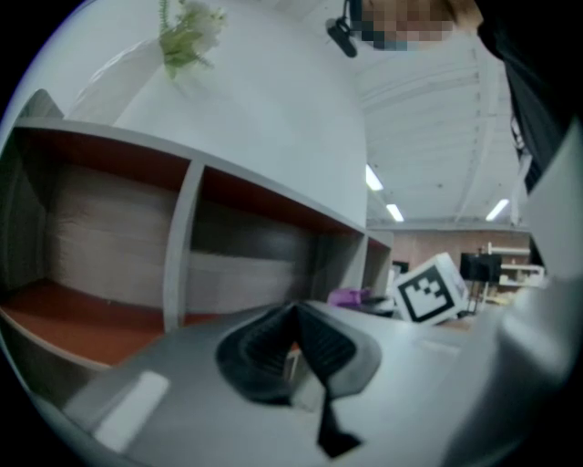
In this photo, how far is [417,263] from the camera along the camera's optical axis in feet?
12.41

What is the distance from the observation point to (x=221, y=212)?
23.3cm

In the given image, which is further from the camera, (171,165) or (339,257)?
(339,257)

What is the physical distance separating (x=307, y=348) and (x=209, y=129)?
355 millimetres

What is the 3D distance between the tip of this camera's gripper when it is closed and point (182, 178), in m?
0.18

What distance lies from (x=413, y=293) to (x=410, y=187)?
11.719 ft

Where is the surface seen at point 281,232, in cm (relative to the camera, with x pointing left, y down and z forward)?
(2.4, -0.4, 31.1)

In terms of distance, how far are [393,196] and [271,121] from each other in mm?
3908

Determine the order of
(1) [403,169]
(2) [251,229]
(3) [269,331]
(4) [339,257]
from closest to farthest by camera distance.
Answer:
(3) [269,331]
(2) [251,229]
(4) [339,257]
(1) [403,169]

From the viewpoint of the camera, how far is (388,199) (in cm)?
327.6

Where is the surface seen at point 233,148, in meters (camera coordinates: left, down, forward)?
(0.119, -0.173, 0.239)

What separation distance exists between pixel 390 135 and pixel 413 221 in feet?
13.33

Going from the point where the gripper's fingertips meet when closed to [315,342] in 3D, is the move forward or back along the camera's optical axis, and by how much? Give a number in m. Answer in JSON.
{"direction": "back", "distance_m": 0.037}

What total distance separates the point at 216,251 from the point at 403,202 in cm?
442.6

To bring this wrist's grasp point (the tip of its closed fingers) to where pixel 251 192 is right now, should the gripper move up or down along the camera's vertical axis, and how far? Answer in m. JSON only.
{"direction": "up", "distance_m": 0.102}

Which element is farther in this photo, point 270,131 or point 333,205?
point 333,205

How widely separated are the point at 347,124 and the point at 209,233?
744 mm

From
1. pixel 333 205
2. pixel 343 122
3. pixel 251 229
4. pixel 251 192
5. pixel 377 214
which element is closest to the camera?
pixel 251 192

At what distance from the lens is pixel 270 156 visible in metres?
0.29

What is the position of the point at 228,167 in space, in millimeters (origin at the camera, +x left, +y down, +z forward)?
(59, -61, 112)

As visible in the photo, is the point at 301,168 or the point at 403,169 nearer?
the point at 301,168

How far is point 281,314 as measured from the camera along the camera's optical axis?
0.09 meters

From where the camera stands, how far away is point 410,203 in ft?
10.19

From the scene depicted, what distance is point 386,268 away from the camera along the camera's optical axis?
0.43m

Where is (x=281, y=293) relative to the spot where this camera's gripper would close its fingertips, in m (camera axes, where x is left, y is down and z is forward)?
(0.033, 0.088, 0.200)

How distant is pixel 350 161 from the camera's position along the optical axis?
20.74 inches

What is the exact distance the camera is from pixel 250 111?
0.828 feet
